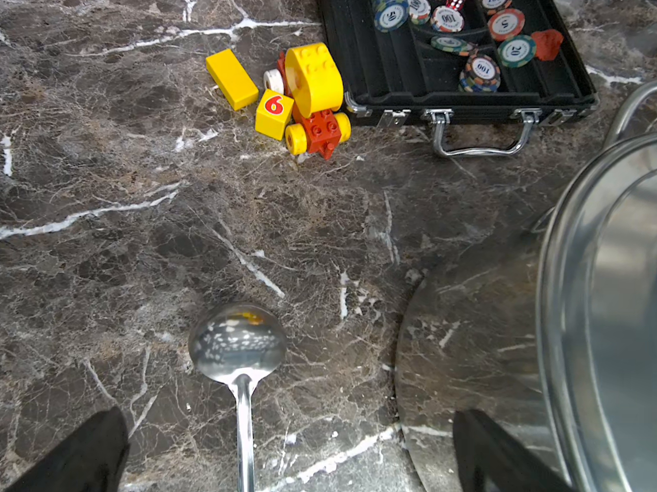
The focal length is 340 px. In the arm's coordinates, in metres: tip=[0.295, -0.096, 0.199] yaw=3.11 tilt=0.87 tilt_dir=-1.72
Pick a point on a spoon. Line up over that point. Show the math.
Spoon: pixel (237, 343)
Where the gripper would land: (255, 397)
Offset right in the picture ~ -0.015 m
Offset up in the picture ~ 0.034 m
Picture right, in the arm's axes = (cos(yaw), sin(yaw)) = (cos(3.11), sin(3.11)) = (-1.000, 0.032)
Picture up, in the arm's axes = (-sin(yaw), cos(yaw)) = (-0.032, -1.000)
Move = offset right * picture right + offset up * picture up = -0.015 * (-1.000, 0.032) + 0.034 * (-0.032, -1.000) = (0.014, -0.034) m
Target = tip + move = (0.295, -0.096) + (0.014, -0.034) = (0.309, -0.130) m
Distance to move = sqrt(0.014**2 + (-0.034)**2) = 0.037 m
Lined up already (within 0.02 m)? 0.037 >= 0.02, so no
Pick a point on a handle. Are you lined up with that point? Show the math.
Handle: pixel (243, 383)
Where the gripper would land: (255, 397)
Offset right in the picture ~ -0.009 m
Offset up in the picture ~ 0.010 m
Picture right, in the arm's axes = (cos(yaw), sin(yaw)) = (cos(3.11), sin(3.11)) = (-1.000, 0.032)
Picture up, in the arm's axes = (-sin(yaw), cos(yaw)) = (-0.032, -1.000)
Move = offset right * picture right + offset up * picture up = -0.009 * (-1.000, 0.032) + 0.010 * (-0.032, -1.000) = (0.009, -0.010) m
Target = tip + move = (0.295, -0.096) + (0.009, -0.010) = (0.304, -0.106) m
Distance to move = sqrt(0.009**2 + (-0.010)**2) = 0.013 m
Lined up (within 0.02 m)? 0.013 < 0.02, so yes
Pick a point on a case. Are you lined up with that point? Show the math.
Case: pixel (419, 91)
Where the gripper would land: (255, 397)
Offset right in the picture ~ 0.166 m
Offset up in the picture ~ 0.282 m
Picture right, in the arm's axes = (cos(yaw), sin(yaw)) = (cos(3.11), sin(3.11)) = (-1.000, 0.032)
Picture up, in the arm's axes = (-sin(yaw), cos(yaw)) = (-0.032, -1.000)
Move = offset right * picture right + offset up * picture up = 0.166 * (-1.000, 0.032) + 0.282 * (-0.032, -1.000) = (-0.175, -0.277) m
Target = tip + move = (0.295, -0.096) + (-0.175, -0.277) = (0.120, -0.373) m
Distance to move = sqrt((-0.175)**2 + (-0.277)**2) = 0.328 m
Lined up (within 0.02 m)? 0.328 >= 0.02, so no
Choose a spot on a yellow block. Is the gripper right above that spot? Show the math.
Yellow block: pixel (227, 71)
Where the gripper would land: (255, 397)
Offset right in the picture ~ -0.039 m
Offset up in the picture ~ 0.285 m
Picture right, in the arm's axes = (cos(yaw), sin(yaw)) = (cos(3.11), sin(3.11)) = (-1.000, 0.032)
Picture up, in the arm's axes = (-sin(yaw), cos(yaw)) = (-0.032, -1.000)
Move = offset right * picture right + offset up * picture up = -0.039 * (-1.000, 0.032) + 0.285 * (-0.032, -1.000) = (0.030, -0.286) m
Target = tip + move = (0.295, -0.096) + (0.030, -0.286) = (0.325, -0.382) m
Distance to move = sqrt(0.030**2 + (-0.286)**2) = 0.288 m
Lined up (within 0.02 m)? 0.288 >= 0.02, so no
